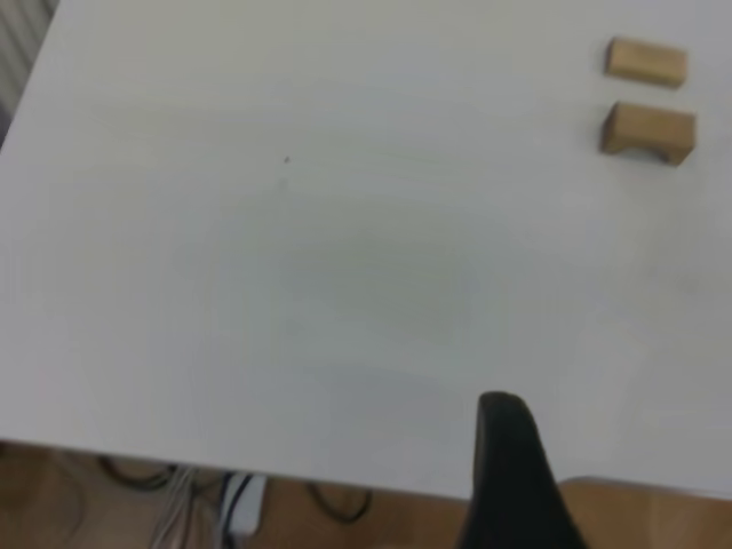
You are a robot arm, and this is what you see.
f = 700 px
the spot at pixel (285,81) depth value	57.2 cm
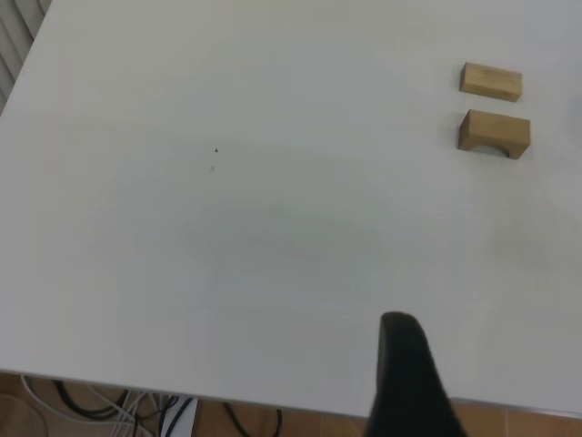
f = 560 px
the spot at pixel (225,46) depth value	61.5 cm
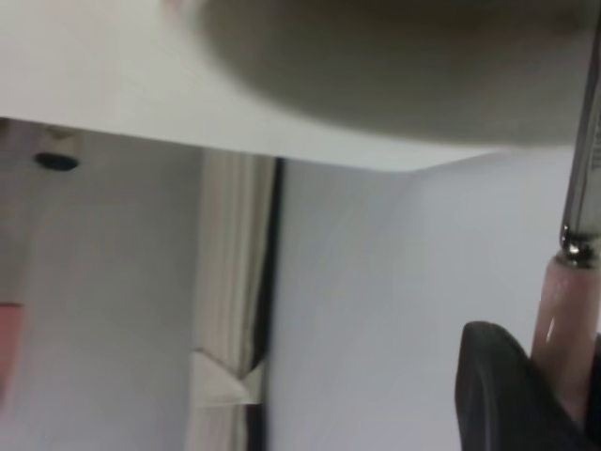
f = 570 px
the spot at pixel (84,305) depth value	112.6 cm
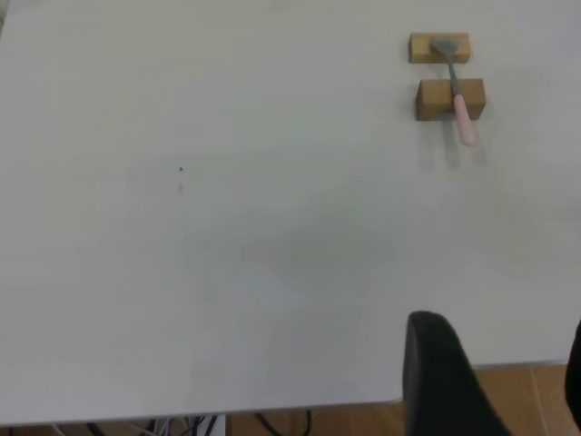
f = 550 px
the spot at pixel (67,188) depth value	55.1 cm
